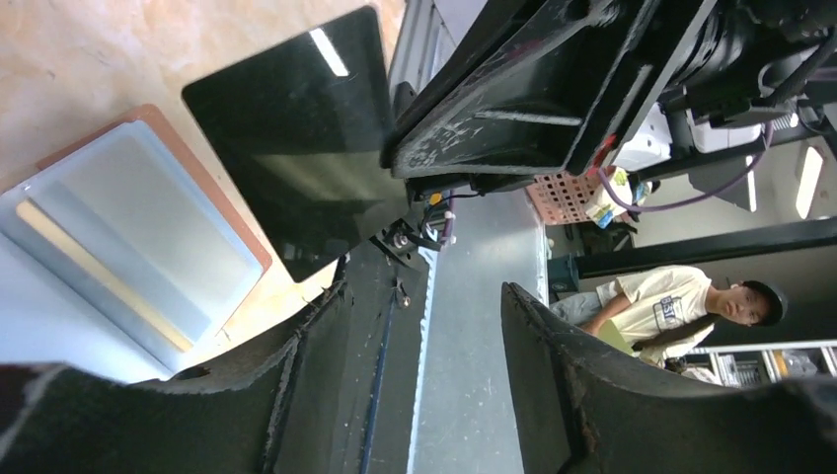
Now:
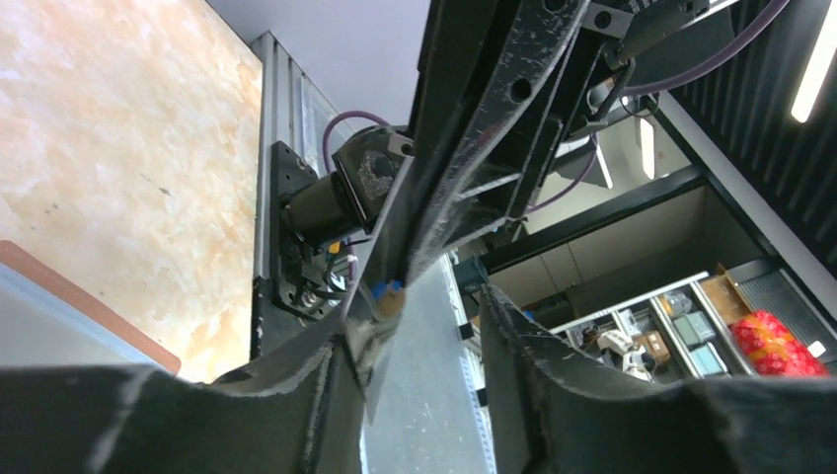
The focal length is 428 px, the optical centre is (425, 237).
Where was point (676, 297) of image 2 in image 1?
[797, 359]
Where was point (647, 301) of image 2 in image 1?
[758, 353]
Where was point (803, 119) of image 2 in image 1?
out of view
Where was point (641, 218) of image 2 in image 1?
[776, 260]
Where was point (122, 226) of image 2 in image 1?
hidden
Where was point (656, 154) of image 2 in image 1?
[818, 192]
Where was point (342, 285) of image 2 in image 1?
[434, 238]
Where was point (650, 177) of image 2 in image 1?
[802, 216]
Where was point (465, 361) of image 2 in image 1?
hidden
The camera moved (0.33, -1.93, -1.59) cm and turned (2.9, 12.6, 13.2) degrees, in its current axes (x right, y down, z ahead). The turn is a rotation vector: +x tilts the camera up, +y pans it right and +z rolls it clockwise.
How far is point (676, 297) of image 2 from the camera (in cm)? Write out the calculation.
In image 1: (797, 359)
Lens distortion: small
Without the rotation = (797, 359) rotated by (-2.9, -12.6, -13.2) degrees = (676, 296)
Parallax in y = 296 - 297 = -1 px, too small to triangulate
Estimated depth ≈ 353.4 cm
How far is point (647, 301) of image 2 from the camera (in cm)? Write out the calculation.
In image 1: (758, 353)
Lens distortion: small
Without the rotation = (758, 353) rotated by (-2.9, -12.6, -13.2) degrees = (647, 299)
Parallax in y = 299 - 301 = -2 px, too small to triangulate
Estimated depth ≈ 365.1 cm
